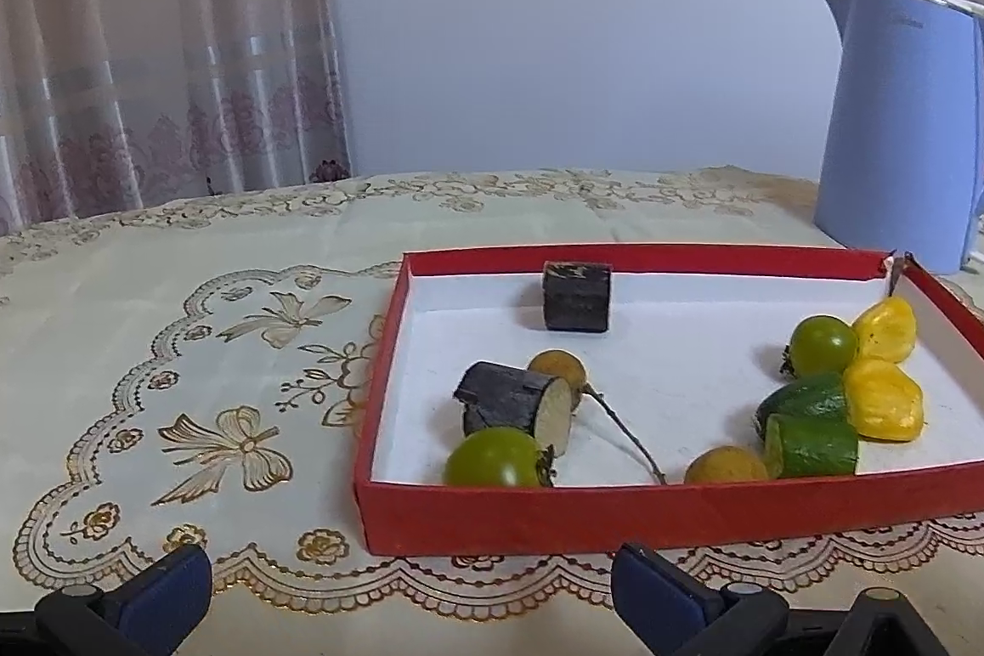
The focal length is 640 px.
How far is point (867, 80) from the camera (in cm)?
35.5
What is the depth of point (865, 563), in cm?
17.9
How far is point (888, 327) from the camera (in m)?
0.257
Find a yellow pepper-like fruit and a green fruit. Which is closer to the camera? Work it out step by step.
Yellow pepper-like fruit: at (883, 394), depth ≈ 22.3 cm
Green fruit: at (495, 455), depth ≈ 19.9 cm
Compare the depths: 19.9 < 22.3
Closer: green fruit
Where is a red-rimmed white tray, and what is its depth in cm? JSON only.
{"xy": [704, 318], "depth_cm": 31.9}
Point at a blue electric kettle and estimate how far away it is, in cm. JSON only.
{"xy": [902, 179], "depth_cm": 36.2}
